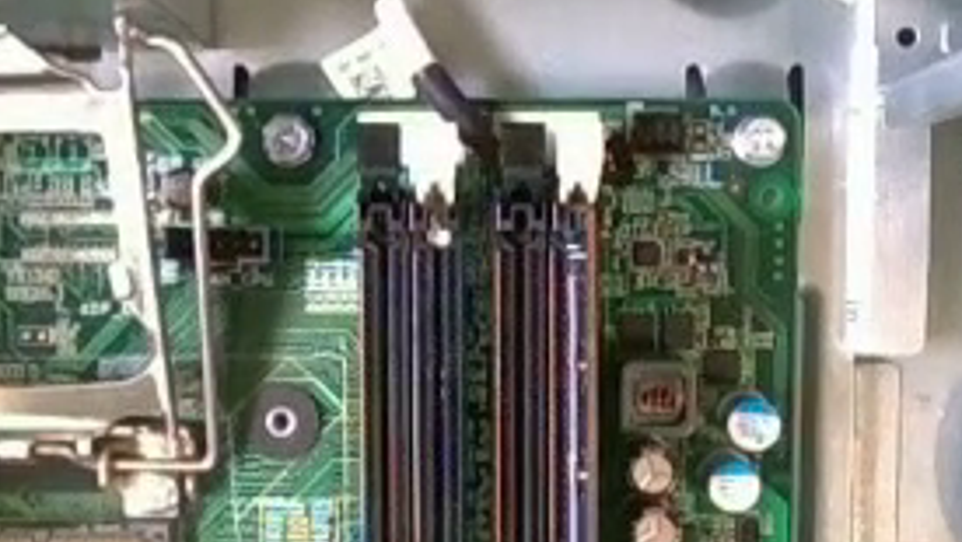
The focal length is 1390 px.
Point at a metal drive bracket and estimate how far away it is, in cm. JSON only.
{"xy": [106, 428], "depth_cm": 21.1}
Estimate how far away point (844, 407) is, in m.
0.227
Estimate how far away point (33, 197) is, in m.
0.213
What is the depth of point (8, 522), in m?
0.217
